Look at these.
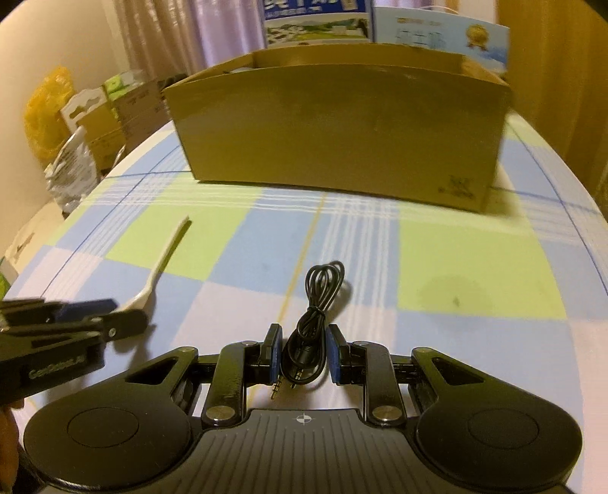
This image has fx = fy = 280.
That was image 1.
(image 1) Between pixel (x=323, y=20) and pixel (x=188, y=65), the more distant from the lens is pixel (x=188, y=65).
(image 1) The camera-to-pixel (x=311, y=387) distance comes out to 5.7 in.
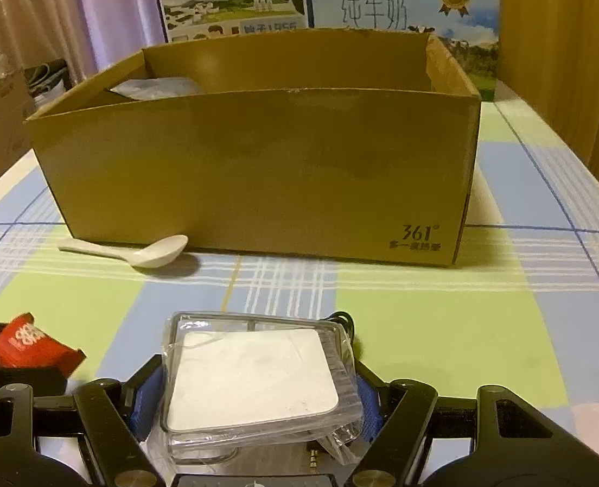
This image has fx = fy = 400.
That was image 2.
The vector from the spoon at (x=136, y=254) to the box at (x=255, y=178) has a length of 4.9 in.
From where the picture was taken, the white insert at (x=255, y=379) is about 4.6 in away.
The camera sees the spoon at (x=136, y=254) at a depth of 12.3 in.
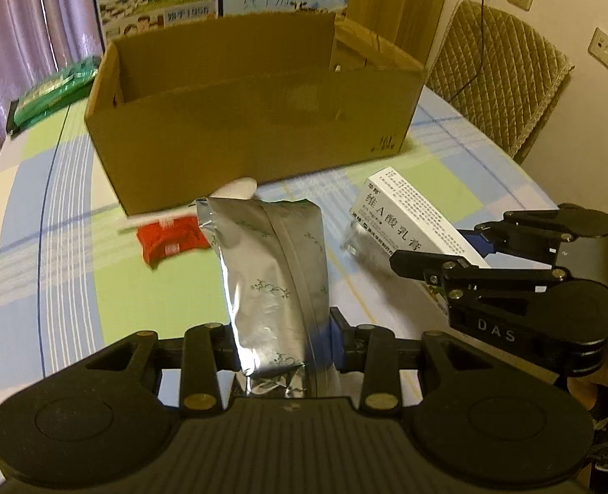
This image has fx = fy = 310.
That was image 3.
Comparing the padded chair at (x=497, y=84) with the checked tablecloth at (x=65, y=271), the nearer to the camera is the checked tablecloth.
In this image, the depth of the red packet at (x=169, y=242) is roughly 10.2 in.
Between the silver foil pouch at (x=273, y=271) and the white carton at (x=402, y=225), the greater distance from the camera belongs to the white carton.
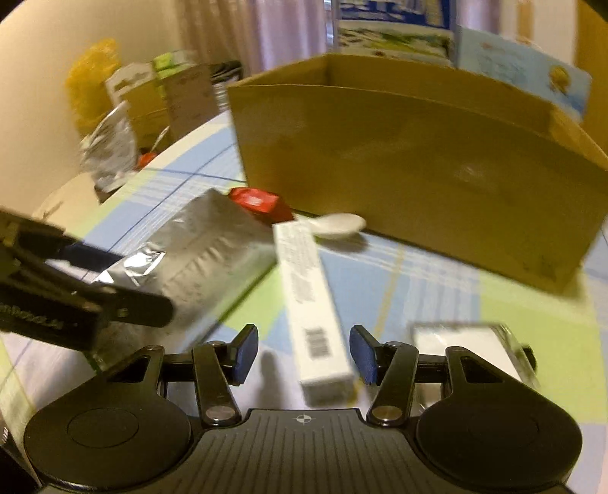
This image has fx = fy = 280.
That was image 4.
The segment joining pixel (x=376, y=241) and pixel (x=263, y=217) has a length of 4.0 in.
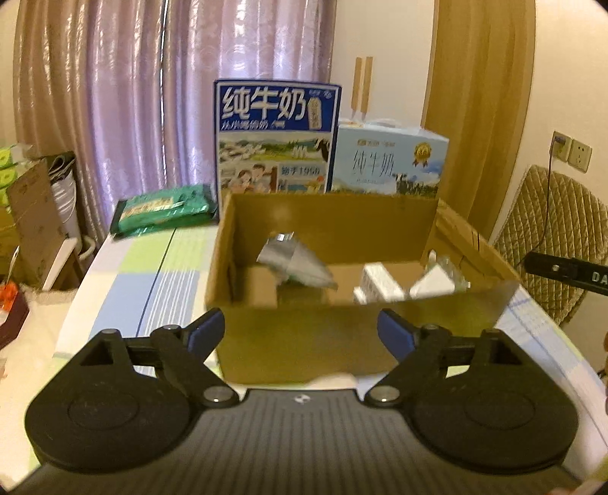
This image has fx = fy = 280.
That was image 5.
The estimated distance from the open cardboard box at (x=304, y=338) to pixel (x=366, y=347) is 2.7 in.
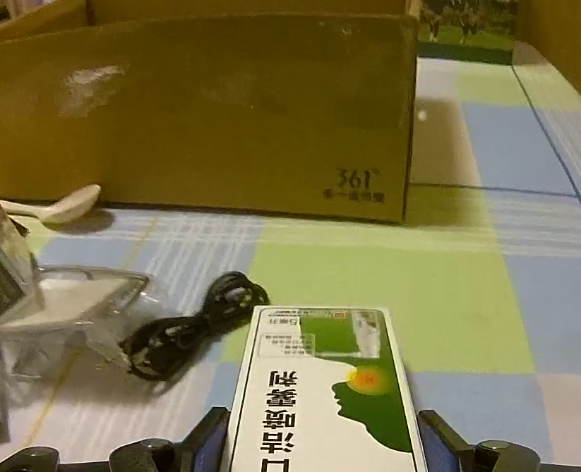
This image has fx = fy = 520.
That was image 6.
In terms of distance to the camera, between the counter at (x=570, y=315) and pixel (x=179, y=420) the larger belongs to the counter at (x=570, y=315).
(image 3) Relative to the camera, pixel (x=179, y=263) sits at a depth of 10.5 in.
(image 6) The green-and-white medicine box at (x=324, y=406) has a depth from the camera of 5.1 in.
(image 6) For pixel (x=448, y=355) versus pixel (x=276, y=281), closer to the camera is pixel (x=448, y=355).
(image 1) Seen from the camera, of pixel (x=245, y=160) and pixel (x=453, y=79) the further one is pixel (x=245, y=160).
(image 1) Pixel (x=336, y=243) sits 9.2 in from the camera.
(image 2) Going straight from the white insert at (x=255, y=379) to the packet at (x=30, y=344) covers 5.0 in.
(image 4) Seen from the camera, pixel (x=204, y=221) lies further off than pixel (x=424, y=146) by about 1.2 in.
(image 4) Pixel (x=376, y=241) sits 9.8 in from the camera.
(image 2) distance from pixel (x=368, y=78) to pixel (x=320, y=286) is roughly 9.7 in
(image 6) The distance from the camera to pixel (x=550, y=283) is 10.8 in.
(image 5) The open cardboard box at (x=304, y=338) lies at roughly 9.2 in from the camera.
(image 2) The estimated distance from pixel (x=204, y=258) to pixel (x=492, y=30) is 20.1 in.
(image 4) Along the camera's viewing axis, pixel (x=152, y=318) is 5.5 in out.
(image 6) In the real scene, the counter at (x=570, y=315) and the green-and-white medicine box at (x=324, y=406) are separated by 7.3 in, point to point.
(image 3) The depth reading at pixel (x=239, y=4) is 16.9 in.
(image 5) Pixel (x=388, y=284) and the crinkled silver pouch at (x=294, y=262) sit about 5.3 in from each other.
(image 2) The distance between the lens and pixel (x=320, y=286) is 11.2 in.
